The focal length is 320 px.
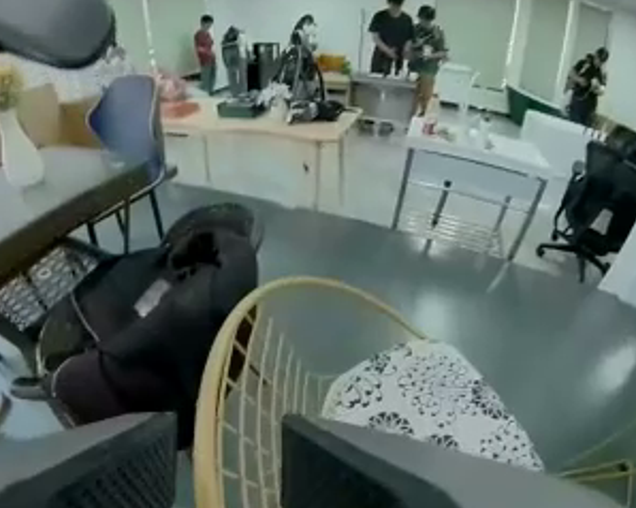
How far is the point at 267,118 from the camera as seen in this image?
1.82 meters

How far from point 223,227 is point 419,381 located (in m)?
0.43

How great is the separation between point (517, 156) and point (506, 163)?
3.04 inches

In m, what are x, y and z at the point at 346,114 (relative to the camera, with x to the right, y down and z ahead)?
(0.197, -0.840, 1.907)

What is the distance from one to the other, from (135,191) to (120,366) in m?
0.59

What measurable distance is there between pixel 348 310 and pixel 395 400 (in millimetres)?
773

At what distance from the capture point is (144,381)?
326 millimetres

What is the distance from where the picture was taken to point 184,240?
0.59 metres

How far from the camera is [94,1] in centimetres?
6.2

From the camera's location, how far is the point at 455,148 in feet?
4.75

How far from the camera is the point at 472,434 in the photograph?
457mm

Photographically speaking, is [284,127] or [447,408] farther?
[284,127]

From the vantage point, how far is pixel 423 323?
4.123 ft

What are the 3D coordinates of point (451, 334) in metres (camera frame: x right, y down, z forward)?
(0.516, 0.299, 1.227)

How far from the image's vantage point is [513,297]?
4.587ft

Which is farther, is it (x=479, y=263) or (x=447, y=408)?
(x=479, y=263)

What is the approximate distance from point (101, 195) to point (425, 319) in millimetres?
1199

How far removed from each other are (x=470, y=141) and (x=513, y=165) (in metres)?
0.22

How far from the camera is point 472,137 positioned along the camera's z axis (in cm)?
152.5

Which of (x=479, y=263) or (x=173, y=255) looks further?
(x=479, y=263)

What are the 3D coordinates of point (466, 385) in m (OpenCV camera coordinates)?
(0.252, 0.211, 0.514)
